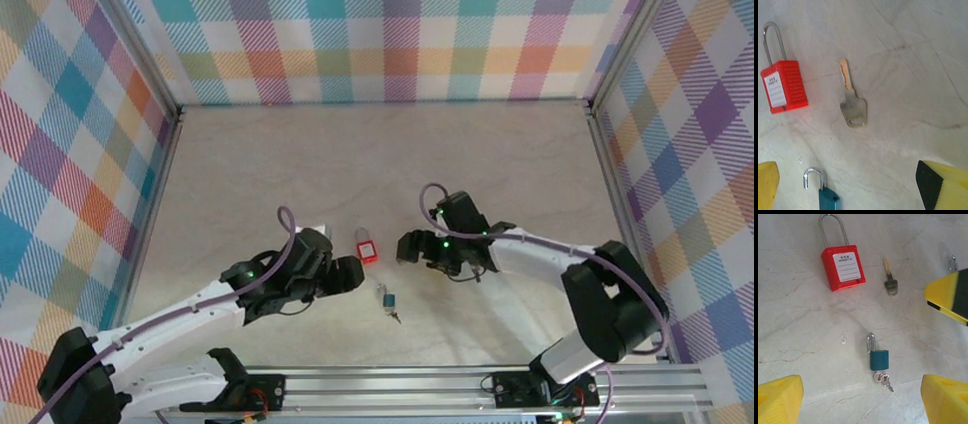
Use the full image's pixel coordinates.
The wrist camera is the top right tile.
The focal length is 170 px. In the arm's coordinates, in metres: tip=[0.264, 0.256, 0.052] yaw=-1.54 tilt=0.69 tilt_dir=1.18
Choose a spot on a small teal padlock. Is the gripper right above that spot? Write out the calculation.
Small teal padlock: pixel (827, 200)
Spot straight below the gripper: (881, 144)
Gap right in the picture ≈ -0.049 m
Gap up in the picture ≈ -0.068 m
Picture right, in the arm's axes = (cos(yaw), sin(yaw)) = (cos(-1.54), sin(-1.54)) = (0.031, -1.000)
Picture up, in the arm's axes = (-sin(yaw), cos(yaw)) = (1.000, 0.031)
Move = gap right × picture right + gap up × picture up = -0.049 × (0.031, -1.000) + (-0.068) × (1.000, 0.031) = (-0.070, 0.047) m
Target = tip + move = (0.264, 0.256) + (-0.070, 0.047) = (0.194, 0.303) m
Length of the move = √((-0.070)² + 0.047²) = 0.084 m
Lined up (within 0.02 m)? 0.084 ≥ 0.02, so no
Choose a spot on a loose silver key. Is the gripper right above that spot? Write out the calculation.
Loose silver key: pixel (853, 107)
Spot straight below the gripper: (881, 144)
Gap right in the picture ≈ -0.023 m
Gap up in the picture ≈ 0.025 m
Picture right, in the arm's axes = (cos(yaw), sin(yaw)) = (cos(-1.54), sin(-1.54)) = (0.031, -1.000)
Picture up, in the arm's axes = (-sin(yaw), cos(yaw)) = (1.000, 0.031)
Move = gap right × picture right + gap up × picture up = -0.023 × (0.031, -1.000) + 0.025 × (1.000, 0.031) = (0.024, 0.024) m
Target = tip + move = (0.264, 0.256) + (0.024, 0.024) = (0.288, 0.280) m
Length of the move = √(0.024² + 0.024²) = 0.034 m
Lined up (within 0.02 m)? 0.034 ≥ 0.02, so no
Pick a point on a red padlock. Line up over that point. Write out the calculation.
Red padlock: pixel (783, 86)
Spot straight below the gripper: (881, 144)
Gap right in the picture ≈ -0.084 m
Gap up in the picture ≈ 0.040 m
Picture right, in the arm's axes = (cos(yaw), sin(yaw)) = (cos(-1.54), sin(-1.54)) = (0.031, -1.000)
Picture up, in the arm's axes = (-sin(yaw), cos(yaw)) = (1.000, 0.031)
Move = gap right × picture right + gap up × picture up = -0.084 × (0.031, -1.000) + 0.040 × (1.000, 0.031) = (0.037, 0.085) m
Target = tip + move = (0.264, 0.256) + (0.037, 0.085) = (0.301, 0.341) m
Length of the move = √(0.037² + 0.085²) = 0.093 m
Lined up before the move (within 0.02 m)? 0.093 ≥ 0.02, so no
